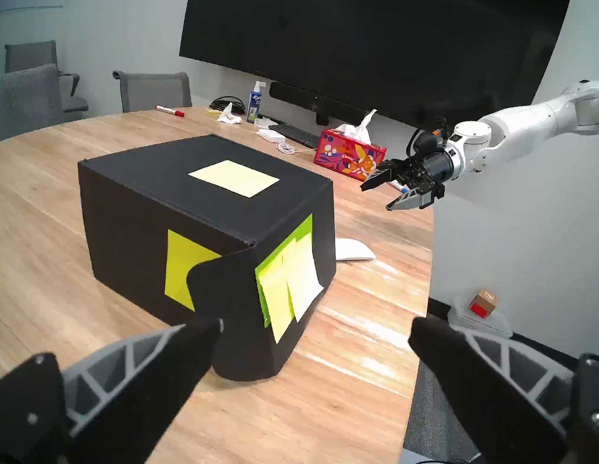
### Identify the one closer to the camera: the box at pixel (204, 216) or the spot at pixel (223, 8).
the box at pixel (204, 216)

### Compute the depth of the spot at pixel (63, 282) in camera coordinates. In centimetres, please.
32.4 cm

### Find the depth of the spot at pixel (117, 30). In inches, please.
63.9 in

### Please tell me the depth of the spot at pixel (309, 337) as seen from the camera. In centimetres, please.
35.4 cm

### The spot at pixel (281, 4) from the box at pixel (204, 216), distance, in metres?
1.352 m

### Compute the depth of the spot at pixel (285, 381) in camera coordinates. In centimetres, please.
29.3 cm

